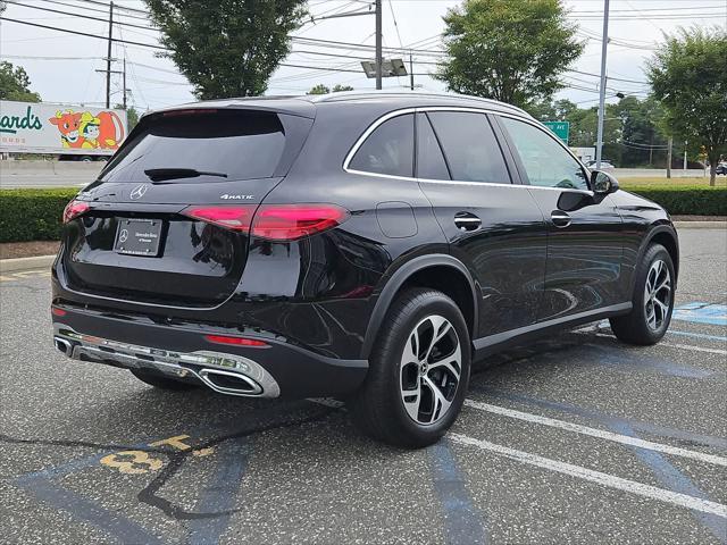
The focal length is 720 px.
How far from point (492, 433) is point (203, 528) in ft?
5.27

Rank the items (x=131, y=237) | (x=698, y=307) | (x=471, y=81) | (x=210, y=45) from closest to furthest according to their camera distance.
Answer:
(x=131, y=237) < (x=698, y=307) < (x=210, y=45) < (x=471, y=81)

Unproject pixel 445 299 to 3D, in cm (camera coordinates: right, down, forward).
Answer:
(40, 13, 350)

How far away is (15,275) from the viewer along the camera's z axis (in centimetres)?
933

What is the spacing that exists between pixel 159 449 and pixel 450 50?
1017 inches

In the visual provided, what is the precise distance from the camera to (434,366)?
349cm

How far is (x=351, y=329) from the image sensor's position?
3.08 metres

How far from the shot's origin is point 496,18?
26.2 meters

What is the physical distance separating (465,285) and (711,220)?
53.1 ft

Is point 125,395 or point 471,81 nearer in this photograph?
point 125,395

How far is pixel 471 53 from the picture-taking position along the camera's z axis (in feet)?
86.9

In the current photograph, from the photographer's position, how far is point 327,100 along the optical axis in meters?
3.50

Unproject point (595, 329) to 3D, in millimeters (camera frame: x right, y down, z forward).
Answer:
(1987, 491, 6152)

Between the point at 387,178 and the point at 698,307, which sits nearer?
the point at 387,178

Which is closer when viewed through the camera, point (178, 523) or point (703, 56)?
point (178, 523)

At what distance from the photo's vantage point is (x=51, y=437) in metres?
3.68

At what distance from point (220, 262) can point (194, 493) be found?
0.97 meters

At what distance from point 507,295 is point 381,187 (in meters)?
1.12

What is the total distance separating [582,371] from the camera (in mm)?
4836

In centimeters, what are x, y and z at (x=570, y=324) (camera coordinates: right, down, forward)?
(133, 33, 463)

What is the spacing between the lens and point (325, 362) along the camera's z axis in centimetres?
302

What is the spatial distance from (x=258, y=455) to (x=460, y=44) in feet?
83.6

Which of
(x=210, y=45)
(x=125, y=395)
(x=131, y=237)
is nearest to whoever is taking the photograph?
(x=131, y=237)
